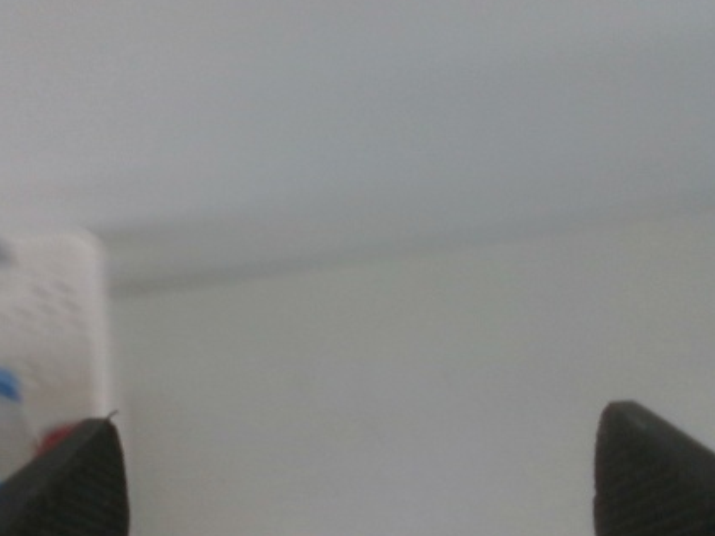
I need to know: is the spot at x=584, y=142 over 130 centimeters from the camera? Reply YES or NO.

NO

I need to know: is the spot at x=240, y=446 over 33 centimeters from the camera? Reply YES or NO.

YES

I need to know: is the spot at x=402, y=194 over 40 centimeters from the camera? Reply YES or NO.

YES

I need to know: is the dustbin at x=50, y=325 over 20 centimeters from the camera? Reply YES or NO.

YES

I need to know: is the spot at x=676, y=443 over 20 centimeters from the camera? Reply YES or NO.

NO

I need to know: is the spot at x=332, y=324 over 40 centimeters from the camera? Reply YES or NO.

YES

